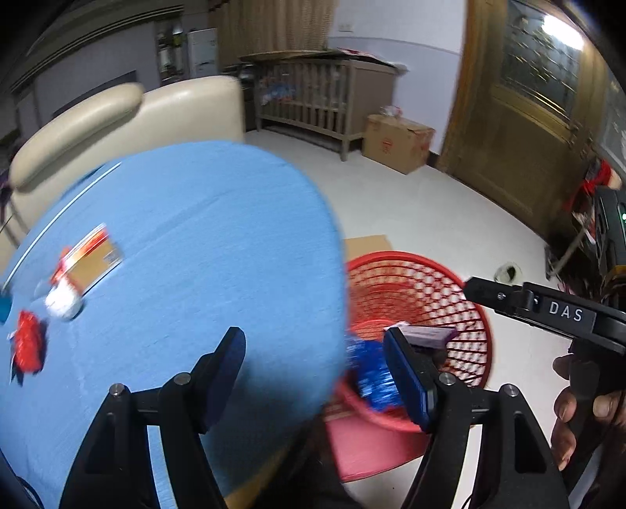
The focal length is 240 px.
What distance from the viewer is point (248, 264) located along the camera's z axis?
0.25 m

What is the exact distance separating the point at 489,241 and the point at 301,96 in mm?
1854

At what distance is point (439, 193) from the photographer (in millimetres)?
1584

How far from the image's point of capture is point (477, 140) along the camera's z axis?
4.758 ft

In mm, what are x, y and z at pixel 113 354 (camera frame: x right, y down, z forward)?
(-197, 85, 167)

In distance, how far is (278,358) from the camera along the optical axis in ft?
0.61

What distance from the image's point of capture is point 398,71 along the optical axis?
4.856ft

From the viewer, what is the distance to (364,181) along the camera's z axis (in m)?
1.59

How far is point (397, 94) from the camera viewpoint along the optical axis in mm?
1668

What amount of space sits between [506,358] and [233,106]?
4.906 ft

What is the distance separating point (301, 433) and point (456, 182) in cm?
223.3

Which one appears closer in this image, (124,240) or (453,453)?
(453,453)

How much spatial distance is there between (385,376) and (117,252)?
36.0 cm

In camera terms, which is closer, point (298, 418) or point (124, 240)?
point (298, 418)

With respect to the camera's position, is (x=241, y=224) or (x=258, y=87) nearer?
(x=241, y=224)

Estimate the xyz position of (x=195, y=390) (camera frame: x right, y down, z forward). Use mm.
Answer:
(-39, 40, 66)

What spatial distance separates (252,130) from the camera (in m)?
2.37

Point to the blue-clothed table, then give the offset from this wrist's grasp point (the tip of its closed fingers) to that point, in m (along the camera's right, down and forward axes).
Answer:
(204, 243), offset (-0.130, -0.066, 0.138)
